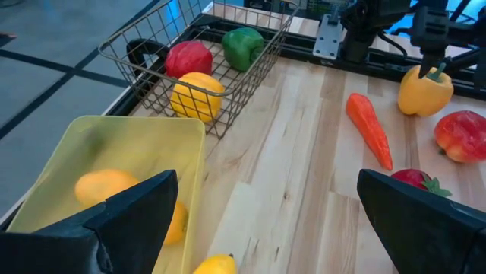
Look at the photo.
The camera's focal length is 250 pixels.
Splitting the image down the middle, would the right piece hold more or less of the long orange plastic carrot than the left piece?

more

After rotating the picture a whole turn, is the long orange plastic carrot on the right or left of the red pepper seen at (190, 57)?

right

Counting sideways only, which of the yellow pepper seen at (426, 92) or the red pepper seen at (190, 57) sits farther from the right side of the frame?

the red pepper

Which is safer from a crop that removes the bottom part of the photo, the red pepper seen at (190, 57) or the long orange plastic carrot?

the red pepper

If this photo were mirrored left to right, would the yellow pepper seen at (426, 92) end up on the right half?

no

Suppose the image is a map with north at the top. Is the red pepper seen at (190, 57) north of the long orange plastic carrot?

yes

